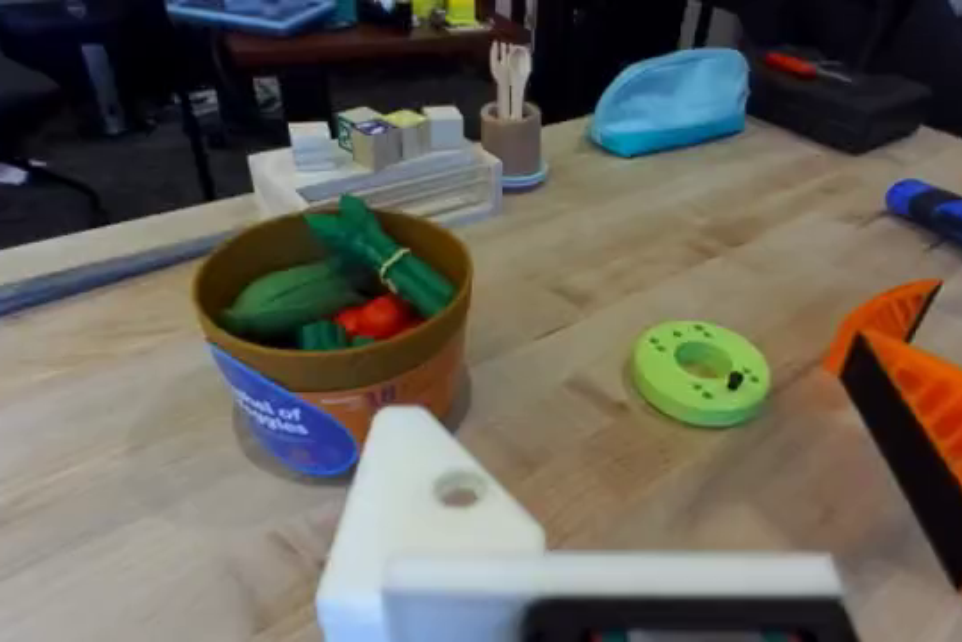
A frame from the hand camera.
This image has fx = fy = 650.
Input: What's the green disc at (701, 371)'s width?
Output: Approximately 86 millimetres.
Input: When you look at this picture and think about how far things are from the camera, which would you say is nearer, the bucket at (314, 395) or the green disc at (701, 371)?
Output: Should be the bucket.
